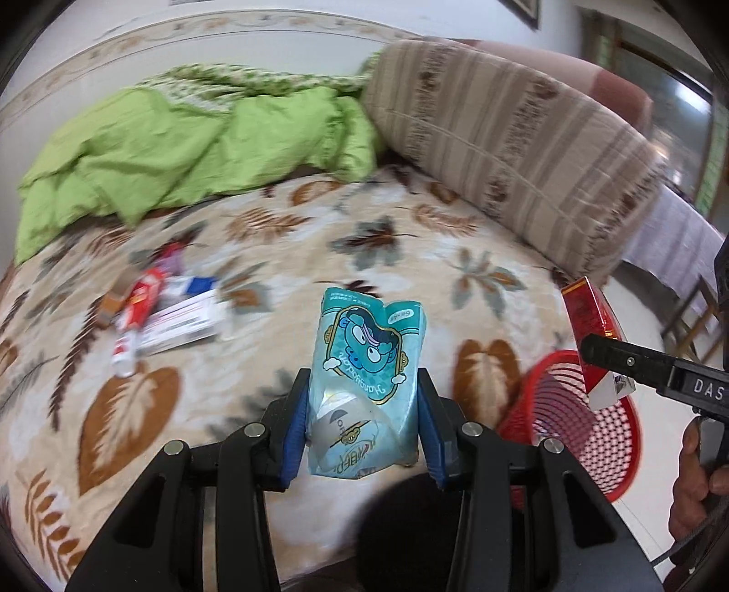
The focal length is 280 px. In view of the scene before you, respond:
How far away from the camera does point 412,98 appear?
549mm

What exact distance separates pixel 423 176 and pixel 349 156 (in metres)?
0.25

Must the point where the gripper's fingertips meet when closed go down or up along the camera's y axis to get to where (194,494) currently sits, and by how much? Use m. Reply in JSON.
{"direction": "down", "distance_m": 0.018}

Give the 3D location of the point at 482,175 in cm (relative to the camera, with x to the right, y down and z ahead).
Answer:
(25.9, -27.9, 52.6)

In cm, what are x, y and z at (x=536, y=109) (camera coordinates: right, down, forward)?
(32.4, -36.3, 35.4)

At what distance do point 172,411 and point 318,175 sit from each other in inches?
25.98

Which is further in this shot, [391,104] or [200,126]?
[391,104]

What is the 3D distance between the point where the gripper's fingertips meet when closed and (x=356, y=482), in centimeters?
12.5

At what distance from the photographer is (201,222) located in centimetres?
45.4

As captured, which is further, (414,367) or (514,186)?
(514,186)

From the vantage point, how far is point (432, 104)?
0.52 m

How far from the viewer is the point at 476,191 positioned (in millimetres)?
567

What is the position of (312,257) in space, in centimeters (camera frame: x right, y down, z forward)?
(-7.4, -6.6, 39.6)

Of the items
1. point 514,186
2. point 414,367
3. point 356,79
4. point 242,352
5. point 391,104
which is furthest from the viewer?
point 356,79

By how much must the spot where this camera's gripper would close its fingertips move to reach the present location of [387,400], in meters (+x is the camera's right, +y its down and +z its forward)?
(0.009, 0.001, -0.033)

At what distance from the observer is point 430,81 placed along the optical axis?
488 millimetres

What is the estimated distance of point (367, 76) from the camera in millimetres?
688

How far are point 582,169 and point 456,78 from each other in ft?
1.10

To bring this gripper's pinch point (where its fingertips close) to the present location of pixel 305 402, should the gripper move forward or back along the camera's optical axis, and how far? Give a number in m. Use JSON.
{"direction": "back", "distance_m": 0.035}

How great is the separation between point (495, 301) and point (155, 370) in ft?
1.40

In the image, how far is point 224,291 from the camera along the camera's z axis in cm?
33.1

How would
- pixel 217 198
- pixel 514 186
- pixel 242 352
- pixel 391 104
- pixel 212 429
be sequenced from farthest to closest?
pixel 391 104
pixel 217 198
pixel 514 186
pixel 242 352
pixel 212 429

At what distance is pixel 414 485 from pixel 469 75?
2.310 feet

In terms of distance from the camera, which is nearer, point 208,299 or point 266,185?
point 208,299

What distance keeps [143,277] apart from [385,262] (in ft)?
1.07

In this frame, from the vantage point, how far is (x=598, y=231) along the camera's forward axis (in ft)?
1.08

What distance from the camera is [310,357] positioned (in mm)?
267
